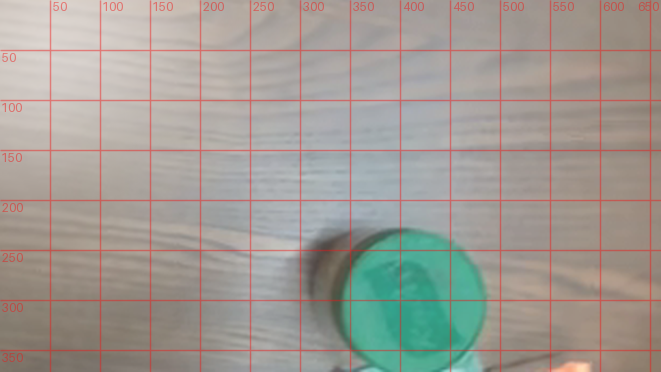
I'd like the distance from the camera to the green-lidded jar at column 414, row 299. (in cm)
Roughly 30.7 centimetres
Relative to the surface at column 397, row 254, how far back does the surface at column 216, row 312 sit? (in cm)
Roughly 6.8 centimetres
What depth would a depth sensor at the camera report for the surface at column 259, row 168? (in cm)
Roughly 38.3 centimetres
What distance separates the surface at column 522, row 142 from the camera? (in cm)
Roughly 41.0 centimetres
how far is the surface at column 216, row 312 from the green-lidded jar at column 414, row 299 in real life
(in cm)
Roughly 12.1 centimetres
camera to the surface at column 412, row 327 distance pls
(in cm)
Roughly 30.5 centimetres
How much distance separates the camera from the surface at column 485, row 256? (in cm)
Roughly 40.2 centimetres
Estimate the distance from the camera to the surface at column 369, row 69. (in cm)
Roughly 39.8 centimetres
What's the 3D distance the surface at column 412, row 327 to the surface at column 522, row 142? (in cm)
Roughly 15.6 centimetres
